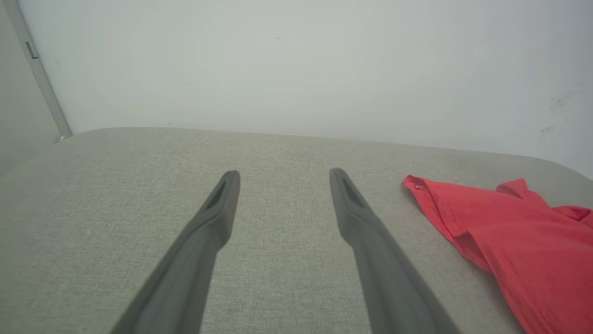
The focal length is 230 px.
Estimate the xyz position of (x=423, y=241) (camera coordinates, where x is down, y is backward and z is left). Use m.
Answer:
(0.089, -0.246, -0.141)

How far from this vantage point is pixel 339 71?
0.544 m

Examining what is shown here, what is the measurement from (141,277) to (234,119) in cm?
45.6

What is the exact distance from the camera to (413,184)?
306 millimetres

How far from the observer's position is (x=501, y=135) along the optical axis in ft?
2.174

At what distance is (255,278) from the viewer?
7.70 inches

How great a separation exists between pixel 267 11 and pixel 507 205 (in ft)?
1.710

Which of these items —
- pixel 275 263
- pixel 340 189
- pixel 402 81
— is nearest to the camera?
pixel 340 189

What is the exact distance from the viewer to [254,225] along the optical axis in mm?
241

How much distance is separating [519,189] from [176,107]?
0.669 meters

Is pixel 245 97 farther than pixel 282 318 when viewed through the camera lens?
Yes

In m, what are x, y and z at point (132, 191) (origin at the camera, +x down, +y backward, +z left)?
(0.037, -0.269, 0.193)

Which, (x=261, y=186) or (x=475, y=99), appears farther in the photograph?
(x=475, y=99)

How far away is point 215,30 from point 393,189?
18.85 inches

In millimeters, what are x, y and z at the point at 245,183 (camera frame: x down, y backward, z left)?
(31, -296, 64)

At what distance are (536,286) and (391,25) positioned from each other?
51.9cm

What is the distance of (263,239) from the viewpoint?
0.748ft

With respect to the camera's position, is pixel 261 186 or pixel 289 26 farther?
pixel 289 26

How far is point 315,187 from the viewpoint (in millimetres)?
303

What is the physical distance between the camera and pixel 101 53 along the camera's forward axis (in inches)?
19.70

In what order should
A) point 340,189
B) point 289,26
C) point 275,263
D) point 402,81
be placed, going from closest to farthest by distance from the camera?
point 340,189 → point 275,263 → point 289,26 → point 402,81

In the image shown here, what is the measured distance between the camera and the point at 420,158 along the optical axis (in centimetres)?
41.1

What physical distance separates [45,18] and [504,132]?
1204 millimetres
